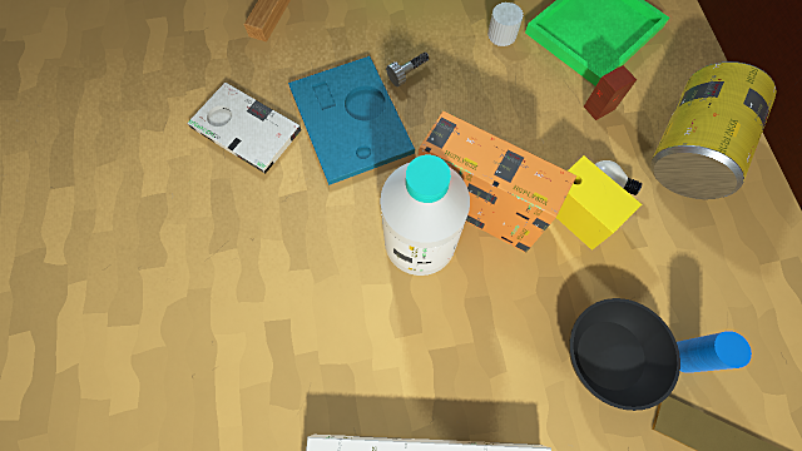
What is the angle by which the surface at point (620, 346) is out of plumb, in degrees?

90°

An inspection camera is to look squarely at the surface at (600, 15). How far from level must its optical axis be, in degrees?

90°

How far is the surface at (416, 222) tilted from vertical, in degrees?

37°

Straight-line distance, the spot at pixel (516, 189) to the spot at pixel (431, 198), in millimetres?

82 mm

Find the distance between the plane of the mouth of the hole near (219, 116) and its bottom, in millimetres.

6 mm

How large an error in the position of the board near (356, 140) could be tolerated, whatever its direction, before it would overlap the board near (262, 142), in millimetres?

5 mm

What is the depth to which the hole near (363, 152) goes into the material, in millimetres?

3 mm

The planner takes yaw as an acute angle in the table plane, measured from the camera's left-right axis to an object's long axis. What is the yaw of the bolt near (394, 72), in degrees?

36°

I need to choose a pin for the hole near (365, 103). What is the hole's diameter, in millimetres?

42 mm

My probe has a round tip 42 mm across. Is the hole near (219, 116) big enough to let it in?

no

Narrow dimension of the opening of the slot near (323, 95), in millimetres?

15 mm

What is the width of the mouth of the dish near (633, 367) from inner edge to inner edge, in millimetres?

82 mm

